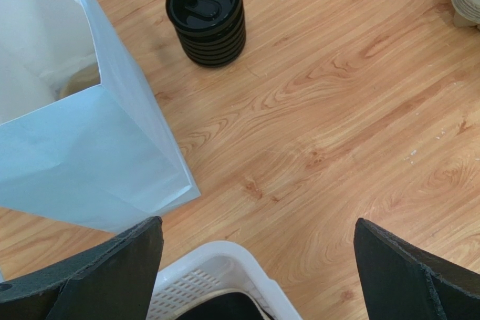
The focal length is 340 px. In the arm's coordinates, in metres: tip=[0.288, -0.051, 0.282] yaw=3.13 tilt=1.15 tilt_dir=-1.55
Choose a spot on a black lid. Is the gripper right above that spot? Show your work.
Black lid: at (202, 12)
Going straight down, the gripper lands at: (275, 262)
Offset right in the picture ≈ -0.084 m
Offset up in the picture ≈ 0.283 m
Picture right, in the arm's axes = (cos(yaw), sin(yaw)) = (cos(3.13), sin(3.13)) = (-1.000, 0.012)
Picture up, in the arm's axes = (-sin(yaw), cos(yaw)) = (-0.012, -1.000)
Move = offset right × picture right + offset up × picture up = -0.084 × (-1.000, 0.012) + 0.283 × (-0.012, -1.000) = (0.081, -0.284) m
New position = tip + move = (0.288, -0.051) + (0.081, -0.284) = (0.369, -0.335) m
Length of the move = √(0.081² + (-0.284)²) = 0.295 m
Lined up (within 0.02 m)? 0.295 ≥ 0.02, so no
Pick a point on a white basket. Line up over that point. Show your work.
White basket: at (218, 267)
Going straight down, the gripper lands at: (275, 262)
Offset right in the picture ≈ -0.055 m
Offset up in the picture ≈ -0.010 m
Picture right, in the arm's axes = (cos(yaw), sin(yaw)) = (cos(3.13), sin(3.13)) = (-1.000, 0.012)
Picture up, in the arm's axes = (-sin(yaw), cos(yaw)) = (-0.012, -1.000)
Move = offset right × picture right + offset up × picture up = -0.055 × (-1.000, 0.012) + (-0.010) × (-0.012, -1.000) = (0.055, 0.009) m
New position = tip + move = (0.288, -0.051) + (0.055, 0.009) = (0.343, -0.042) m
Length of the move = √(0.055² + 0.009²) = 0.056 m
Already lined up (within 0.02 m)? 0.056 ≥ 0.02, so no
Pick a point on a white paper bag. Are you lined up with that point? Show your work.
White paper bag: at (71, 160)
Going straight down, the gripper lands at: (275, 262)
Offset right in the picture ≈ -0.129 m
Offset up in the picture ≈ 0.053 m
Picture right, in the arm's axes = (cos(yaw), sin(yaw)) = (cos(3.13), sin(3.13)) = (-1.000, 0.012)
Picture up, in the arm's axes = (-sin(yaw), cos(yaw)) = (-0.012, -1.000)
Move = offset right × picture right + offset up × picture up = -0.129 × (-1.000, 0.012) + 0.053 × (-0.012, -1.000) = (0.128, -0.055) m
New position = tip + move = (0.288, -0.051) + (0.128, -0.055) = (0.416, -0.106) m
Length of the move = √(0.128² + (-0.055)²) = 0.139 m
Lined up (within 0.02 m)? 0.139 ≥ 0.02, so no
